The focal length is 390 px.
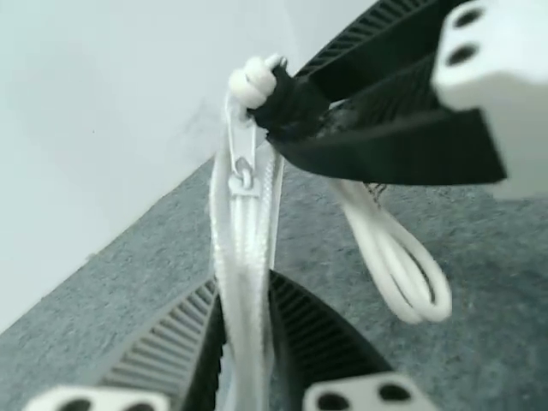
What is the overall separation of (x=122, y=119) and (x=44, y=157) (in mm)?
96

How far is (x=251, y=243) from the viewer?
12.5 centimetres

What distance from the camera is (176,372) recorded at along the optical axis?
8.1cm

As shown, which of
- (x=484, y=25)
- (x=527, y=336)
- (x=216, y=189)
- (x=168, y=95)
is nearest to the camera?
(x=484, y=25)

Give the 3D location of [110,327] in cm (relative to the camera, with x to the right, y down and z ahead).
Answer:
(-16.0, 11.7, 38.2)

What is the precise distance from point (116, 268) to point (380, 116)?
429 millimetres

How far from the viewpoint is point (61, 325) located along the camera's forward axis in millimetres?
409

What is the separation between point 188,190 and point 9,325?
0.251 m

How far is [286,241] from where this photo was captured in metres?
0.329

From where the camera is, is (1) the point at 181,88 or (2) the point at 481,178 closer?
(2) the point at 481,178

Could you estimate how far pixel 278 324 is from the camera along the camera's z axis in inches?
4.00

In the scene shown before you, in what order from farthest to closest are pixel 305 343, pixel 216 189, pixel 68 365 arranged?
pixel 68 365
pixel 216 189
pixel 305 343

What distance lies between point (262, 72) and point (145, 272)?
1.159 feet

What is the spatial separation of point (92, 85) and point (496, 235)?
42.0 cm

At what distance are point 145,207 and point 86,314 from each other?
15.6 cm

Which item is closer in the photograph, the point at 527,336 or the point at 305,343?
the point at 305,343

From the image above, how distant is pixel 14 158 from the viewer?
39.9 cm

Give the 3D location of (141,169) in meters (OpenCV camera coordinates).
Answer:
(-0.169, -0.051, 0.497)

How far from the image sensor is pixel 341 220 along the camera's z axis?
0.323 metres

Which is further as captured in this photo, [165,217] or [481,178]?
[165,217]

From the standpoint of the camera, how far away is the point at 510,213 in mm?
273

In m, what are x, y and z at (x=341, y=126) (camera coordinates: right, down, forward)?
(0.017, -0.020, 0.095)

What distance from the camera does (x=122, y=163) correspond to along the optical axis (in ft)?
1.568
